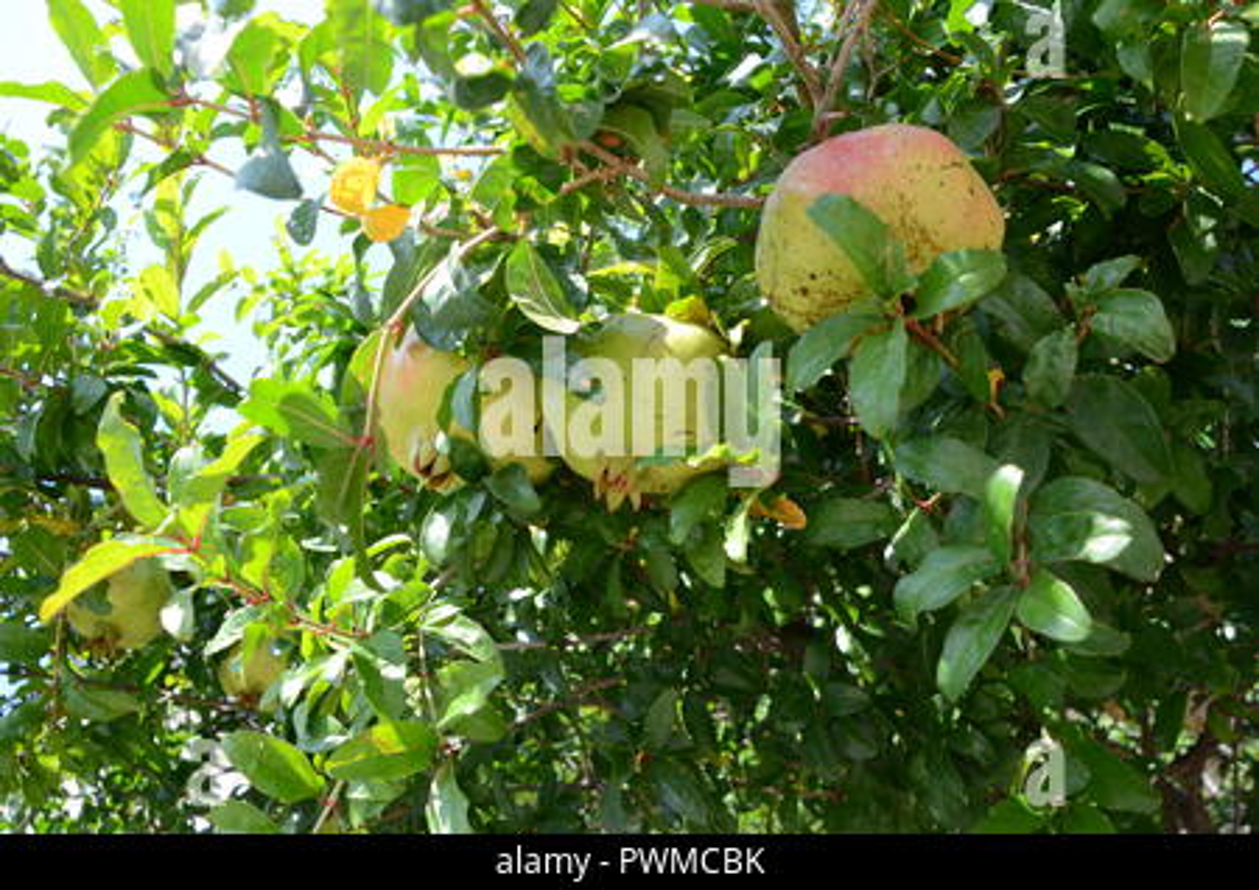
Depth to the green pomegranate @ x=888, y=191, please. A rough figure will do. 0.75 meters
Depth to the green leaf @ x=102, y=569, please. A rough figure will do. 0.76 meters
Depth to the spot at pixel x=477, y=443, please. A rough figure will do. 0.80 meters
Depth to the thin twig @ x=667, y=188, please. A rough figure will do. 0.78 meters
Depth to the spot at pixel x=351, y=600, please. A rough figure will do. 0.79 meters
